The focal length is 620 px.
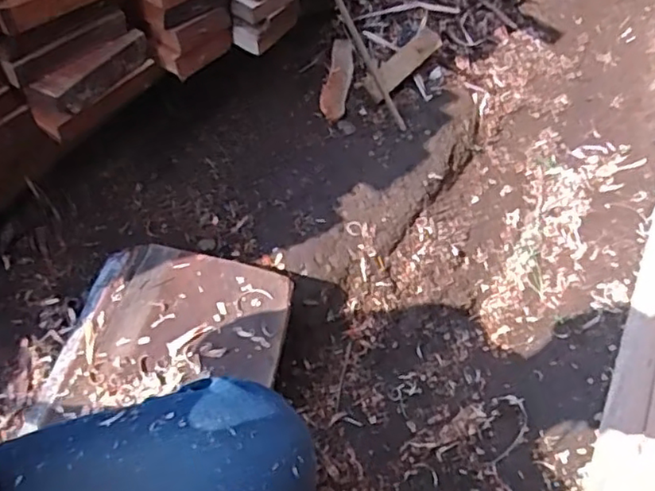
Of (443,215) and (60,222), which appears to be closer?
(60,222)

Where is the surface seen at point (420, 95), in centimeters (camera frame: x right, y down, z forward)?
(20.9, -33.5, 138.7)

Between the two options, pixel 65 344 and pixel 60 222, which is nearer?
pixel 65 344

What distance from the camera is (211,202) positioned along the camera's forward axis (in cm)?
118.1

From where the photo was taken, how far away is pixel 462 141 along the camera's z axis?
1.369 m

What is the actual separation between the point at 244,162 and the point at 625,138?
2.932ft

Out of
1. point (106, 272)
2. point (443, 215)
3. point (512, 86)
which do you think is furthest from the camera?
point (512, 86)

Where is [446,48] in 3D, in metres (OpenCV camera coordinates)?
(0.287, -0.475, 1.499)

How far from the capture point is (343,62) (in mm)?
1411

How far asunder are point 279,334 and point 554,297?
552mm

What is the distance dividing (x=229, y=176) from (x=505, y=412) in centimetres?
67.3

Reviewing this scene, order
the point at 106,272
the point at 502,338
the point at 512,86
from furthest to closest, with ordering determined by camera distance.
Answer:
the point at 512,86 → the point at 502,338 → the point at 106,272

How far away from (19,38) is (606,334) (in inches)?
40.32

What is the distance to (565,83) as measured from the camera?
1.587 m

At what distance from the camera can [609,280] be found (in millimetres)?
1157

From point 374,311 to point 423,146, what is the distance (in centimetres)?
38.3

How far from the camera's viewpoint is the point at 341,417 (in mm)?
1068

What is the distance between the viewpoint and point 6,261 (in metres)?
1.031

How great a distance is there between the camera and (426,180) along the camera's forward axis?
1.262 m

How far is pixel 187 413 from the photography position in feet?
1.289

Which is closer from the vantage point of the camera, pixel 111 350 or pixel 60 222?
pixel 111 350

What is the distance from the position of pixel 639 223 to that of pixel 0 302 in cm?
116.3

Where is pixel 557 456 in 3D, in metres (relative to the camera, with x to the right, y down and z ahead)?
(0.354, 0.325, 0.957)
